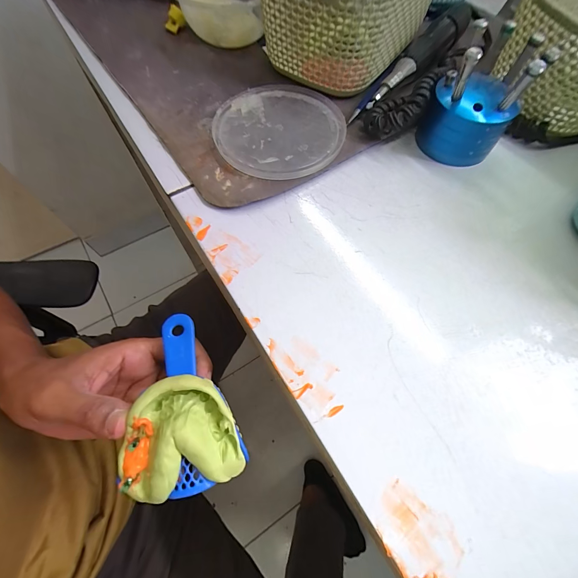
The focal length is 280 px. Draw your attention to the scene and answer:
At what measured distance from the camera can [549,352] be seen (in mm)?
161

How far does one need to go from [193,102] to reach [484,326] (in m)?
0.285

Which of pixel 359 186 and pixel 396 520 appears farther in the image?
pixel 359 186

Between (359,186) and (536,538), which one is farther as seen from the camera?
(359,186)

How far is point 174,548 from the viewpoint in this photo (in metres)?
0.374

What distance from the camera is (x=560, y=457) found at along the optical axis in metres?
0.140

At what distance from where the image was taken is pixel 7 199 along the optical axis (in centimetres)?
88.2

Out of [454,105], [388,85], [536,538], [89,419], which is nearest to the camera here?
[536,538]

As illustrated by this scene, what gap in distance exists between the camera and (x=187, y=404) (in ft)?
0.555

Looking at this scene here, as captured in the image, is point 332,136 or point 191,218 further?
point 332,136

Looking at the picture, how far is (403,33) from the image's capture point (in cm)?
23.6

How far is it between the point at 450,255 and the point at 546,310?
2.47 inches

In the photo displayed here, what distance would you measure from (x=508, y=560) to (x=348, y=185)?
0.733ft

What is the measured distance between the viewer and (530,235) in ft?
0.641

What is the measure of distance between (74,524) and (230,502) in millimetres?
607

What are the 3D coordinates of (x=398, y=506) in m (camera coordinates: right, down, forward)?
(0.051, 0.102, 0.133)

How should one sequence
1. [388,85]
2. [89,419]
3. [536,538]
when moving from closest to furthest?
[536,538], [89,419], [388,85]

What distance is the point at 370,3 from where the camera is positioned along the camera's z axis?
7.48 inches

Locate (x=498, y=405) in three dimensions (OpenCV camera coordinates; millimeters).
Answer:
(110, 61, 150)

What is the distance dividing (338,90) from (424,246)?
0.158 metres

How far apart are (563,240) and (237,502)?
905 millimetres

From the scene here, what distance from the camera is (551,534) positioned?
0.128 m

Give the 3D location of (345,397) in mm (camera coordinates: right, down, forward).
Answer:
(30, 58, 152)
